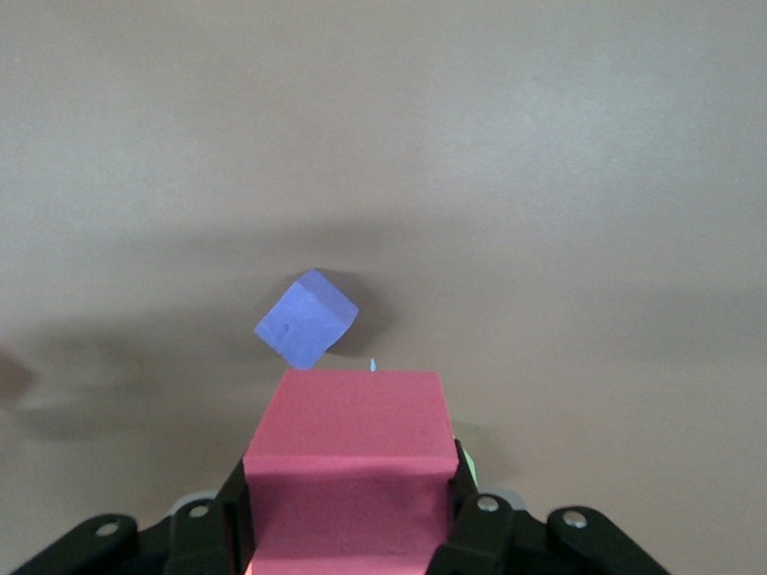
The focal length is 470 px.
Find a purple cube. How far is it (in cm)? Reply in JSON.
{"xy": [309, 318], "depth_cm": 38.2}
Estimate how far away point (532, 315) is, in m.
0.422
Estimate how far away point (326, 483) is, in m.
0.121
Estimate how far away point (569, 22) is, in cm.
36.5
